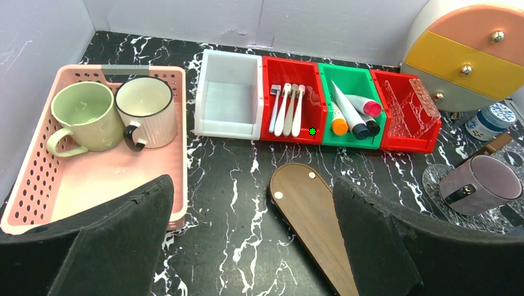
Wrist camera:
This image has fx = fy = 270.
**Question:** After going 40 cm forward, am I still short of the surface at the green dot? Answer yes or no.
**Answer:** no

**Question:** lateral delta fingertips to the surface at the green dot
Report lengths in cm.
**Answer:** right 10.7 cm

